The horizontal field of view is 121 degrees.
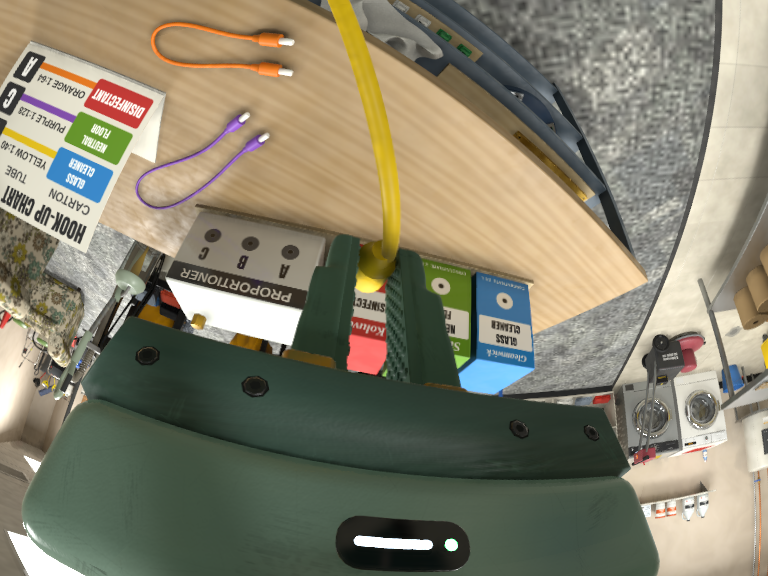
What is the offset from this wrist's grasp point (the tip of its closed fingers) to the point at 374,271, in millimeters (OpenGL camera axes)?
(1, -4, 14)

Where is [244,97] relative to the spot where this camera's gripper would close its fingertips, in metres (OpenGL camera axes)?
(-0.176, 0.236, -0.250)

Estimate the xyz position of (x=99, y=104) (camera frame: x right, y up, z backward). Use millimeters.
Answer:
(-398, 257, -351)

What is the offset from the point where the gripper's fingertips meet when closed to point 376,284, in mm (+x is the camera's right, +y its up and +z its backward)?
(1, -9, 4)

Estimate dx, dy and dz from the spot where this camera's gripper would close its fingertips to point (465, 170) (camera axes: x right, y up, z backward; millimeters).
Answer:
(115, 149, -315)

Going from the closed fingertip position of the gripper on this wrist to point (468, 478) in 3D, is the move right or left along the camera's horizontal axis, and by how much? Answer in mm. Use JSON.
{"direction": "right", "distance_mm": 19}

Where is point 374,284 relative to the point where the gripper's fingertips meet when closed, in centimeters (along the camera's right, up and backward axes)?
(0.1, -0.9, 0.4)

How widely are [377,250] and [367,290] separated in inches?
1.29

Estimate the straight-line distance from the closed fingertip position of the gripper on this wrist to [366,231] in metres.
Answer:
0.46

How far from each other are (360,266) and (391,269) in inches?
0.48

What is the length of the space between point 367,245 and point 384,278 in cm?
1.4

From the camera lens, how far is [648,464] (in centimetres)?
311.4

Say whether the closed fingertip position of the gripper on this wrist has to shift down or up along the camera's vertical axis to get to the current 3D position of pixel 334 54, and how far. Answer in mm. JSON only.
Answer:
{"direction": "up", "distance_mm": 253}

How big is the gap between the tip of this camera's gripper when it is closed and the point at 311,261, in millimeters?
438

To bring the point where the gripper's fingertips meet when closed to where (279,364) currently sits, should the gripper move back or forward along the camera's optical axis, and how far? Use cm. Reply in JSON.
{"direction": "back", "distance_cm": 8.9}

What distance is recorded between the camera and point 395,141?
1.457 ft

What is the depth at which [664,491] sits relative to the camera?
284.0 cm

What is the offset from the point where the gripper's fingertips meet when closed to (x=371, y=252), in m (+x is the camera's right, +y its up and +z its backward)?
(0.000, 0.002, 0.022)

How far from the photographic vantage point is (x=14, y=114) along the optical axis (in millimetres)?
287

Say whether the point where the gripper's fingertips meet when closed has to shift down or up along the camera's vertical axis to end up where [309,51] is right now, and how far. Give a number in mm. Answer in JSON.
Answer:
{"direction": "up", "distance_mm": 258}
